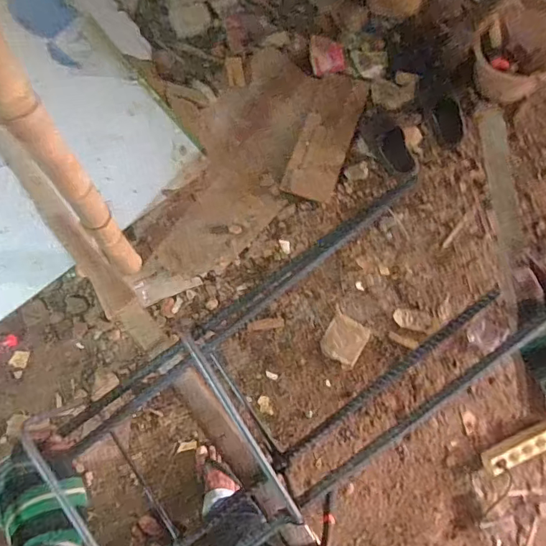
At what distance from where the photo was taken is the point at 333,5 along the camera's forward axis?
5.560ft

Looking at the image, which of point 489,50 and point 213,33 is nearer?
point 489,50

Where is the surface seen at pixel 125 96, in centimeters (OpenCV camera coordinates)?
(-48.6, -58.5, 152.2)

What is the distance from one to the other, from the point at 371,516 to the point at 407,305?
0.583 meters

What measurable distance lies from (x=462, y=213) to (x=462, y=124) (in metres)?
0.305

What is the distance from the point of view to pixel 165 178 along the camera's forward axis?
1.442 m

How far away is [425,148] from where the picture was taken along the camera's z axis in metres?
1.483

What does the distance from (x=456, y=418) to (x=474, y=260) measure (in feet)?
1.536

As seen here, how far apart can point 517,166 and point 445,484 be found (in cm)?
99.7

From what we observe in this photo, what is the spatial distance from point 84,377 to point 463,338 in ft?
3.601

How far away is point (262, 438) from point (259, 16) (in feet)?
5.479

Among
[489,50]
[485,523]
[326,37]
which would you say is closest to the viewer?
[485,523]

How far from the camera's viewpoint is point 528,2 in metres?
1.483

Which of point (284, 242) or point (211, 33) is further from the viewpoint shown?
point (211, 33)

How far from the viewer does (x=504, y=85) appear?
58.45 inches

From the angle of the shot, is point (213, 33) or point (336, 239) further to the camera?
point (213, 33)

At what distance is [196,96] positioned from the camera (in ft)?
5.014

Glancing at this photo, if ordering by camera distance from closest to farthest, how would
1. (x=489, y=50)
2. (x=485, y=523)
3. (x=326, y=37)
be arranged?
(x=485, y=523), (x=489, y=50), (x=326, y=37)

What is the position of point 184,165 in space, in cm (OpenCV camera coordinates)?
(-28.0, -33.9, 145.6)

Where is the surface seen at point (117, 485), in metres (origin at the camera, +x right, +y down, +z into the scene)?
(-0.177, 0.241, 0.527)

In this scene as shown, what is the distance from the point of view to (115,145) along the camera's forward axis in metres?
1.478

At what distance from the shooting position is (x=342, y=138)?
149.8 cm

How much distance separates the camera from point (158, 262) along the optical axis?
54.65 inches
